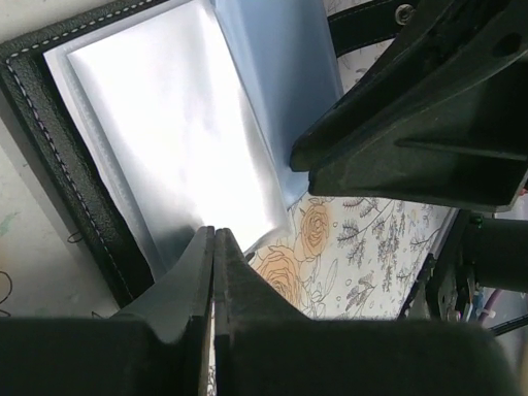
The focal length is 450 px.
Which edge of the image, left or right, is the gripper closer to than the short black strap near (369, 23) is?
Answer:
Left.
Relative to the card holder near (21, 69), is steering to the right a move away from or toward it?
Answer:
Away from.
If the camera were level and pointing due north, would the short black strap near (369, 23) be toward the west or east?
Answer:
East.
